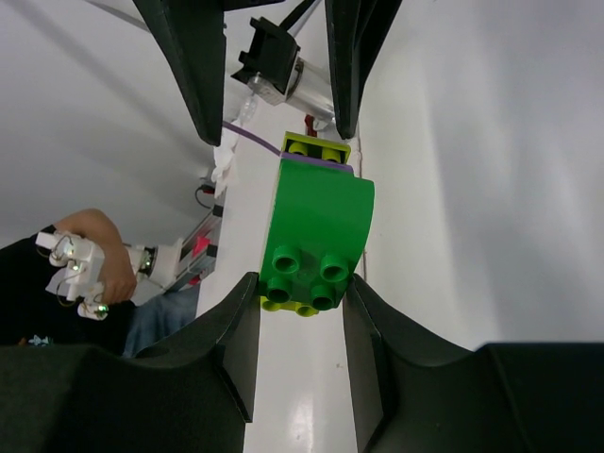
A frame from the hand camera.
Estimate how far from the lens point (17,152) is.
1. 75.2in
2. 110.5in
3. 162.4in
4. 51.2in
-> 4. 51.2in
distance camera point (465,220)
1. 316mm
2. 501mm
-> 1. 316mm
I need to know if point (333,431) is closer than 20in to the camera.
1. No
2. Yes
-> 2. Yes
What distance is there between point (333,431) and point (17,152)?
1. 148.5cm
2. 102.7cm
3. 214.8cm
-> 1. 148.5cm
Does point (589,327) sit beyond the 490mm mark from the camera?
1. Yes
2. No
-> 2. No
